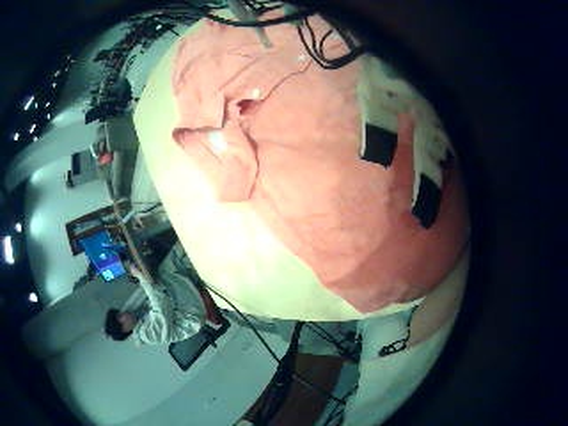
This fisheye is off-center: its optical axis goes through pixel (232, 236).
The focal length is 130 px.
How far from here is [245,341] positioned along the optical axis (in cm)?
144.2

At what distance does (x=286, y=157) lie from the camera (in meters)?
0.115

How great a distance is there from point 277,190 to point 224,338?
2147 mm

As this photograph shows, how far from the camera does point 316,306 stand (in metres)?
0.178

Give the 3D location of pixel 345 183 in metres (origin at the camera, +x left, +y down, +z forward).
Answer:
(-0.101, -0.047, 0.091)

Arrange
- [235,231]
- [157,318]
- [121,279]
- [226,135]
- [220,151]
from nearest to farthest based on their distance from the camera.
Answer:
[226,135]
[220,151]
[235,231]
[157,318]
[121,279]

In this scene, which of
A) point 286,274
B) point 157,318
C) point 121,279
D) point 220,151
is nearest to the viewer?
point 220,151

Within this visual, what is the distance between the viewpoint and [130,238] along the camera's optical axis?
825 mm

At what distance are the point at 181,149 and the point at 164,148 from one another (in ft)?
0.265

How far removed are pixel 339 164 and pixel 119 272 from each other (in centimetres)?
223.0

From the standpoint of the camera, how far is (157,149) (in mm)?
281

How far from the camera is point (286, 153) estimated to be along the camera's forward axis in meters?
0.113

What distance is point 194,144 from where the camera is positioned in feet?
0.592

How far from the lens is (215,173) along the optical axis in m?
0.181

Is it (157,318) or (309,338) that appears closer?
(309,338)

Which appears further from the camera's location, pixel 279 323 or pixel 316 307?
pixel 279 323

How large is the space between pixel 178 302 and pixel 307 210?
1.115 metres

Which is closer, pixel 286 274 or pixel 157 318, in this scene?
pixel 286 274

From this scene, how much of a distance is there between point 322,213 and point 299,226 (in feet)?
0.094

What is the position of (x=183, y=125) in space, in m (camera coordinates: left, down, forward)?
(0.074, -0.171, 0.158)

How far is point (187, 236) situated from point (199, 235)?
6.0 centimetres

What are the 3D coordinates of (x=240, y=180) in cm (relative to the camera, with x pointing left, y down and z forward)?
(-1.0, -7.1, 15.9)

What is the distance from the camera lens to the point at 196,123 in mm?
156
